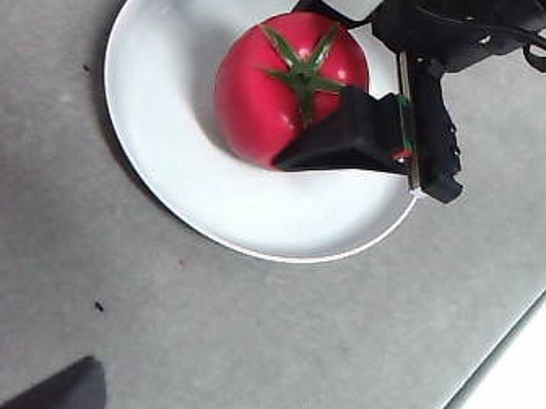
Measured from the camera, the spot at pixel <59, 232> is 355 mm away.
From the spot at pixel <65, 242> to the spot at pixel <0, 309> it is 40 mm.
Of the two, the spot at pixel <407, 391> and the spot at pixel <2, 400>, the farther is the spot at pixel <407, 391>.
